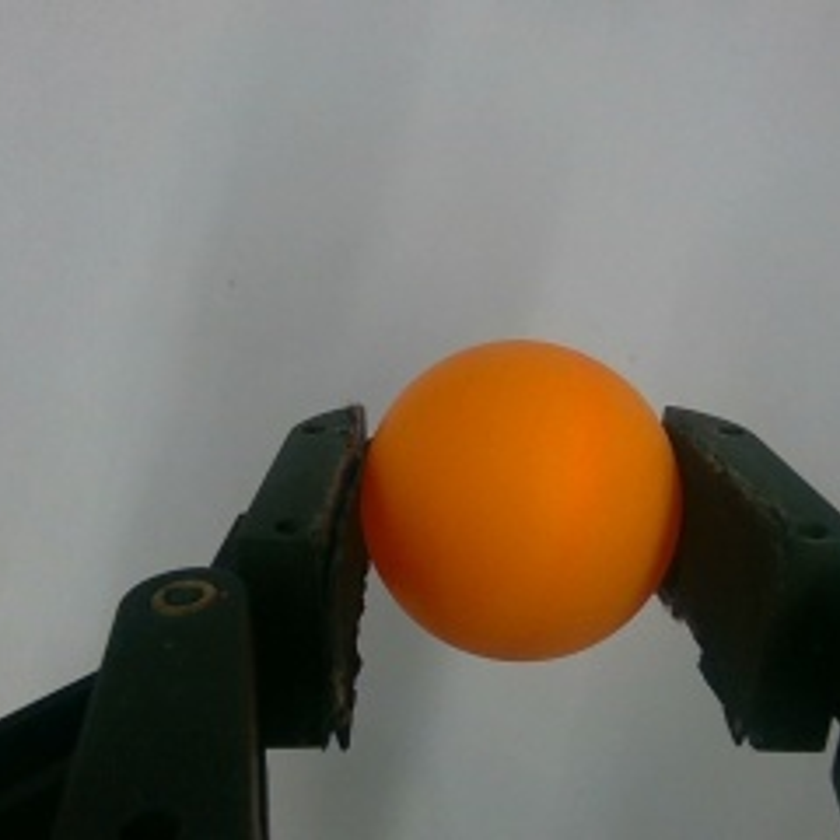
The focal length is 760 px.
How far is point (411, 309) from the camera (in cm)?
24.4
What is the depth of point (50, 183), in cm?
26.6
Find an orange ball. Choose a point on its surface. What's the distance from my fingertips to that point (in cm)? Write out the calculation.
Where the fingertips would meet: pixel (513, 470), depth ≈ 11.4 cm
Orange ball: pixel (523, 481), depth ≈ 7.5 cm
Ahead = object depth - fingertip depth = 7.5 - 11.4 = -3.9 cm
Right of the fingertips ≈ -0.2 cm
Down from the fingertips ≈ -0.1 cm
Distance = √(ahead² + right² + down²) = √((-3.9)² + (-0.2)² + (-0.1)²) = 3.9 cm
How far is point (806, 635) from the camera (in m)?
0.068
